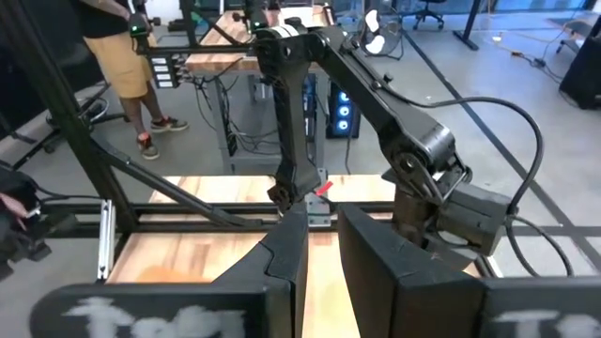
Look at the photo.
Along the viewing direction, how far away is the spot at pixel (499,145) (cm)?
~233 cm.

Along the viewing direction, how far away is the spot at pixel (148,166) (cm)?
~214 cm.

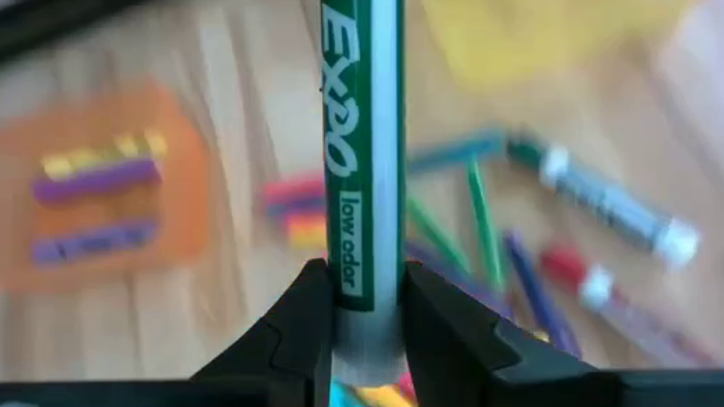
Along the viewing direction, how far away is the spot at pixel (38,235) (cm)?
~36 cm.

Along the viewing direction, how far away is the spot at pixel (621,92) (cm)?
~32 cm.

